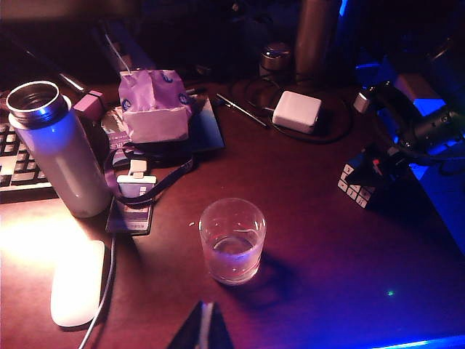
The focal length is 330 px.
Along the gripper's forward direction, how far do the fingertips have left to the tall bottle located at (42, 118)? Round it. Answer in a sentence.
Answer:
The gripper's remaining advance to be level with the tall bottle located at (42, 118) is 27 centimeters.
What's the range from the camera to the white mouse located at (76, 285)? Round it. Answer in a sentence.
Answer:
The white mouse located at (76, 285) sits 42 centimeters from the camera.
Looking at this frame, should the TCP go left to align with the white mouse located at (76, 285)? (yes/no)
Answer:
yes
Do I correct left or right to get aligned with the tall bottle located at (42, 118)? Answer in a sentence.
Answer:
Relative to the gripper, the tall bottle located at (42, 118) is on the left.
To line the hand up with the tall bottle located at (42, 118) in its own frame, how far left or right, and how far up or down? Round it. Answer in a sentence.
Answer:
The in-plane displacement from the gripper axis to the tall bottle located at (42, 118) amounts to 20 centimeters left and 4 centimeters down.
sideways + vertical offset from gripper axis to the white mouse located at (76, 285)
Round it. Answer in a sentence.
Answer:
The sideways and vertical offset from the gripper's axis to the white mouse located at (76, 285) is 20 centimeters left and 24 centimeters down.
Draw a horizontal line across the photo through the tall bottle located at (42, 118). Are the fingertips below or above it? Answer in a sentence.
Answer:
The fingertips appear below the tall bottle located at (42, 118) in the photo.
